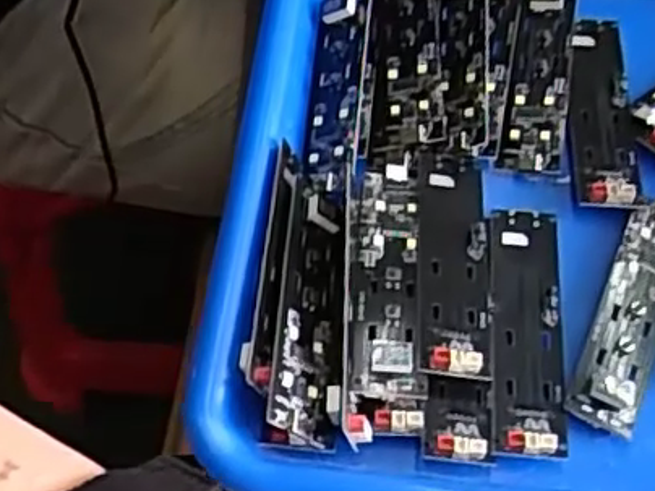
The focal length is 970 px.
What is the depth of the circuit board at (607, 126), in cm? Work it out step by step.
Edges: (590, 19), (606, 208)
Actual size ≈ 7.2 cm
Size in the image = √((606 − 590)² + (208 − 19)²) = 190 px
Distance from the camera = focal length × actual size / size in the image = 970 × 7.2 / 190 = 36.8 cm
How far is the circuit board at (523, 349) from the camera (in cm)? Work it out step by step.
Edges: (527, 211), (529, 456)
Actual size ≈ 8.1 cm
Size in the image = √((529 − 527)² + (456 − 211)²) = 245 px
Distance from the camera = focal length × actual size / size in the image = 970 × 8.1 / 245 = 32.1 cm
